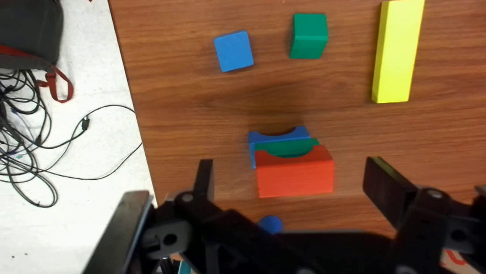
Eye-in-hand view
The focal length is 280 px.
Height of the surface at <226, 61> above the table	3 cm
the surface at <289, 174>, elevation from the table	9 cm
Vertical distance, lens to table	28 cm
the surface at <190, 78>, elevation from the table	0 cm
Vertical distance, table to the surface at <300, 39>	2 cm
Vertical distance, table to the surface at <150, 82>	0 cm
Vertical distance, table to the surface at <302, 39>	2 cm
